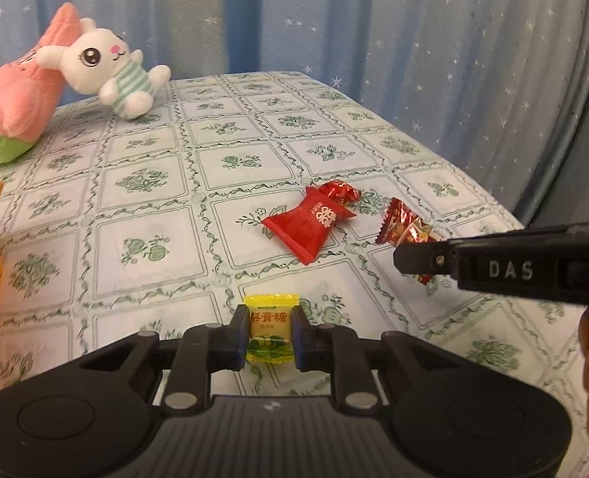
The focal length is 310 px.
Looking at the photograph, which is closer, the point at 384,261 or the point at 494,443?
the point at 494,443

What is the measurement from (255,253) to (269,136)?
0.605 ft

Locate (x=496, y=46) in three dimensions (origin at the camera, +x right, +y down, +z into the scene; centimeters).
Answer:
(64.3, -58.7, 66.0)

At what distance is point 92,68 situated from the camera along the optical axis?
0.284 m

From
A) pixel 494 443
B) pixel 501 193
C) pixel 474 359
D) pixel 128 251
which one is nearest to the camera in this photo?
pixel 494 443

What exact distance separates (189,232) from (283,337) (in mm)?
125

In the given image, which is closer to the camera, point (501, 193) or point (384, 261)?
point (384, 261)

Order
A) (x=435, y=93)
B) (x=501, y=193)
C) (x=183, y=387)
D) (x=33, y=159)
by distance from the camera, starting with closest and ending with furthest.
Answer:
(x=183, y=387) < (x=33, y=159) < (x=435, y=93) < (x=501, y=193)

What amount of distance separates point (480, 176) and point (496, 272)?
110.9cm

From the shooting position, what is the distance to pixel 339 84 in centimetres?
72.6

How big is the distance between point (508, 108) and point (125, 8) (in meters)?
1.145

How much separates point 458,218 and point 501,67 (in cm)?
86.2

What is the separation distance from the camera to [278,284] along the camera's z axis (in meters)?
0.202

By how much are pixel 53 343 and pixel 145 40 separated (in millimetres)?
669

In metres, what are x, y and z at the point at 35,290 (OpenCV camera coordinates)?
(-0.190, 0.039, 0.166)

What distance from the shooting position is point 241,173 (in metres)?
0.285

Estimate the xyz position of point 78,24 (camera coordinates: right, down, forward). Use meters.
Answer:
(-0.300, -0.309, 0.275)

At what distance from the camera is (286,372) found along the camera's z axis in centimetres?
15.8

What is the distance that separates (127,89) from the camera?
334mm

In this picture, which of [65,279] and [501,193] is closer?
[65,279]

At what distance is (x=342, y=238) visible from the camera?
24.0 cm

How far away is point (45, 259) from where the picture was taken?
0.186 metres

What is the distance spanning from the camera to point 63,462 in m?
0.032
